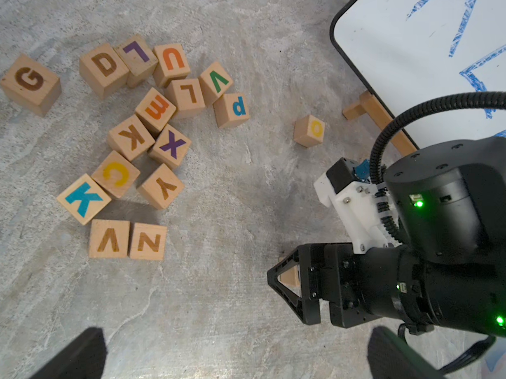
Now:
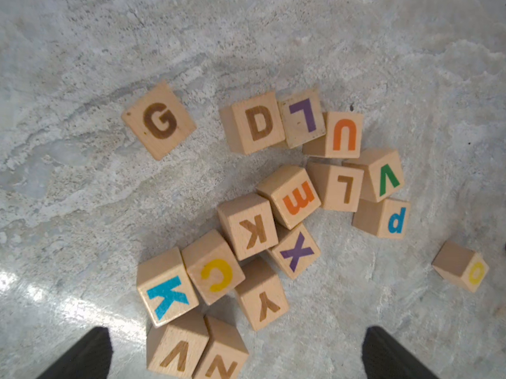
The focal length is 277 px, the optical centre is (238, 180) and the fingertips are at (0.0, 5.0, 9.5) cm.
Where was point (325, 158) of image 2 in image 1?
[166, 79]
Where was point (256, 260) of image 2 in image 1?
[148, 162]
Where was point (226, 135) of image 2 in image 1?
[91, 88]
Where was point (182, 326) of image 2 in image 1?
[104, 218]
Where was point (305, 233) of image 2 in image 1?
[173, 130]
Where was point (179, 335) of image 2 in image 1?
[104, 225]
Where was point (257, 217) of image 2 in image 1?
[130, 126]
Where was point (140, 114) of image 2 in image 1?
[12, 77]
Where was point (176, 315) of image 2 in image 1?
[96, 211]
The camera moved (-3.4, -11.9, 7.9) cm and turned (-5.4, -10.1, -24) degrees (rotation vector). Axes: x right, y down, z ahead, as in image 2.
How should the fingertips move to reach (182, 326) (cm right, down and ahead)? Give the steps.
In image 1: (104, 218)
Lens distortion: small
Corrected for the turn = (104, 218) rotated by (5.4, 10.1, 24) degrees = (160, 147)
Parallax in y = 147 - 326 = -179 px
Pixels from centre = 147 - 180 = -33 px
Depth = (focal length · move down - pixels from centre · move ahead) / parallax = (277 · (-11.9) - (-33) · 7.9) / (-179) = (-3296.3 - (-260.7)) / (-179) = -3035.6 / (-179) = 17.0 cm
Right of the camera ≈ -3.4 cm
Down from the camera ≈ 8.3 cm
From the fingertips = (right, down, depth) - fingertips = (-3.4, 8.3, 17.0) - (0.0, 5.0, 9.5) = (-3.4, 3.3, 7.5) cm
Between the fingers? no
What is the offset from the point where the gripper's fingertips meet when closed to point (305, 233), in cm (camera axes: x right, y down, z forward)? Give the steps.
In image 1: (173, 130)
Lens distortion: small
Corrected for the turn = (173, 130) rotated by (5.4, 10.1, 24) degrees = (252, 92)
Parallax in y = 92 - 233 = -141 px
Pixels from centre = 92 - 180 = -88 px
Depth = (focal length · move down - pixels from centre · move ahead) / parallax = (277 · (-11.9) - (-88) · 7.9) / (-141) = (-3296.3 - (-695.2)) / (-141) = -2601.1 / (-141) = 18.4 cm
Right of the camera ≈ 4.5 cm
Down from the camera ≈ 3.3 cm
From the fingertips = (right, down, depth) - fingertips = (4.5, 3.3, 18.4) - (0.0, 5.0, 9.5) = (4.5, -1.7, 8.9) cm
Between the fingers? no
